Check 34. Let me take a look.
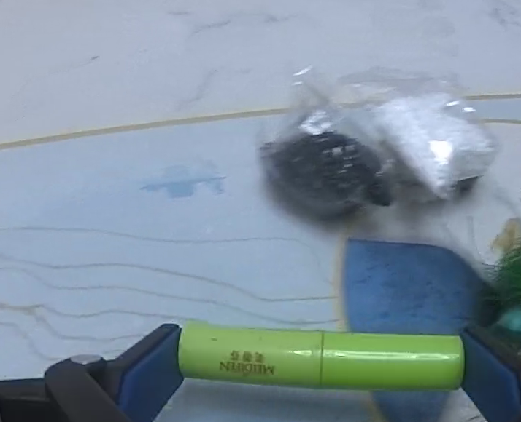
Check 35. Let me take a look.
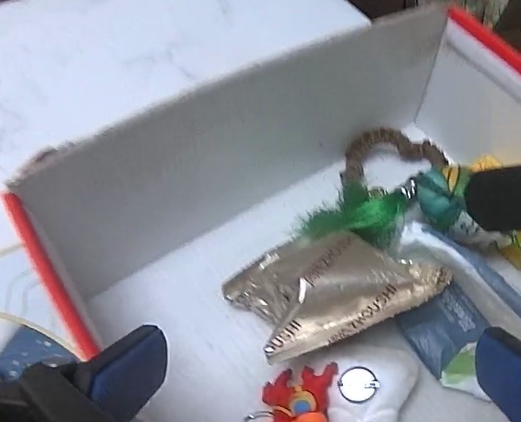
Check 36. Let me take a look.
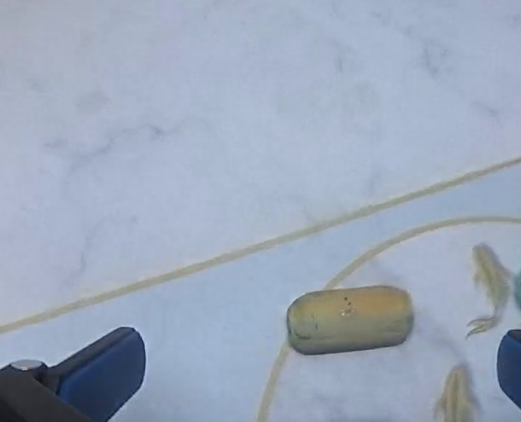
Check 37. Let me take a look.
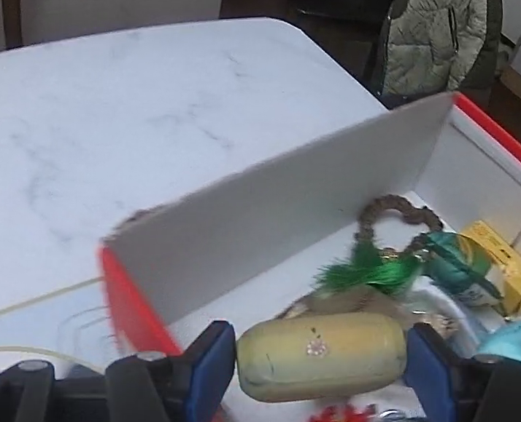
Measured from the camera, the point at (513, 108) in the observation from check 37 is 1897mm away.
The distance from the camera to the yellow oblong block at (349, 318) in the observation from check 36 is 212mm.
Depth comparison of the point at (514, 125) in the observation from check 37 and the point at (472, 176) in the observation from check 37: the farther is the point at (514, 125) in the observation from check 37.
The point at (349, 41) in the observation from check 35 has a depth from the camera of 288mm.
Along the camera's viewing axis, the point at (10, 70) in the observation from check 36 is 328mm out.
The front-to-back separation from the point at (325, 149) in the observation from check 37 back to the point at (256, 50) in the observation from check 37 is 239mm.
